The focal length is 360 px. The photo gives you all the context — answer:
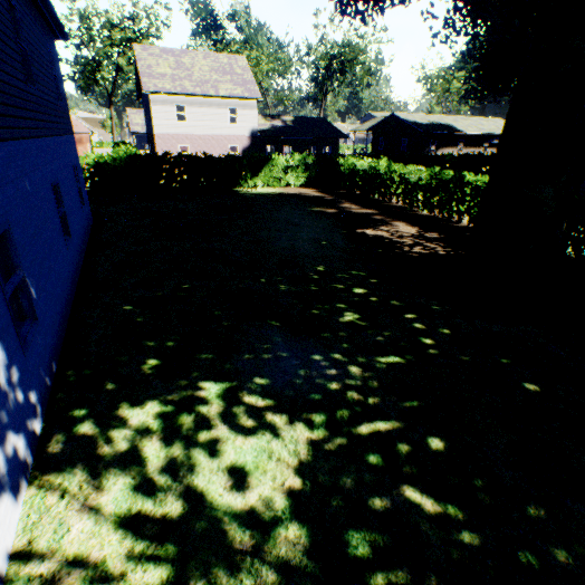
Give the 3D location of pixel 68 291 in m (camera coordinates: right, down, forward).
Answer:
(-5.04, -0.01, 8.14)

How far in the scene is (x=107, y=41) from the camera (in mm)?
40617

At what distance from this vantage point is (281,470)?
4.29m

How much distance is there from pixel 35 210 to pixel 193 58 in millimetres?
37471

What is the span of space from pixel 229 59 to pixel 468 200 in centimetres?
3342

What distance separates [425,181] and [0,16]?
16.5m

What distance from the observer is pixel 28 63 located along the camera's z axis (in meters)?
8.00

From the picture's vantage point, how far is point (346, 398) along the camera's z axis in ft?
18.0

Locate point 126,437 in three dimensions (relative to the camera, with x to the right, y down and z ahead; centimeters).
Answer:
(-217, 190, 474)

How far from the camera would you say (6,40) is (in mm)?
6328

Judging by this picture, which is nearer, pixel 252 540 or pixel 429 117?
pixel 252 540

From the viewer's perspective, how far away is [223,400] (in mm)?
5411

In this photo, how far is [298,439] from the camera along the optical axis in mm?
4736

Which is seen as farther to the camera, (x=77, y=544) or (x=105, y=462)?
(x=105, y=462)

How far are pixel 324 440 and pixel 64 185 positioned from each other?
32.0ft

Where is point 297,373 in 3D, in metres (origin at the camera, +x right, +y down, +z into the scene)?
(0.10, 1.37, 6.04)

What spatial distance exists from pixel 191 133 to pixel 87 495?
3647 centimetres

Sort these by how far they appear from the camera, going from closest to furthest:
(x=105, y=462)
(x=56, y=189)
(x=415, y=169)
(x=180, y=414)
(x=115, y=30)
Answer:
(x=105, y=462), (x=180, y=414), (x=56, y=189), (x=415, y=169), (x=115, y=30)

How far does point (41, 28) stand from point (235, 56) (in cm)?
3291

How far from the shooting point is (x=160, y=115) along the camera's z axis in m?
33.3

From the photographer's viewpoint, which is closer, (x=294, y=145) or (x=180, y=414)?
(x=180, y=414)

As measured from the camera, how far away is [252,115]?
120 feet

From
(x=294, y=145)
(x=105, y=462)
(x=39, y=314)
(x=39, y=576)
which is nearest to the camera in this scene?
(x=39, y=576)
